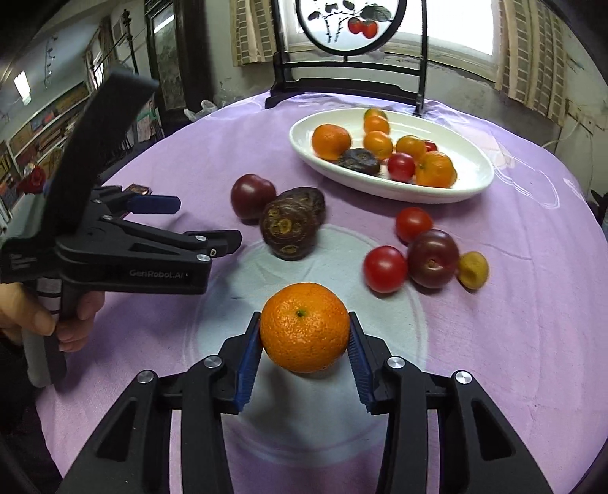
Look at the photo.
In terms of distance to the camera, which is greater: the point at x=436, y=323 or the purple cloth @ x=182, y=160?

The purple cloth @ x=182, y=160 is the more distant one.

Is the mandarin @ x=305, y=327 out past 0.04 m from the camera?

Yes

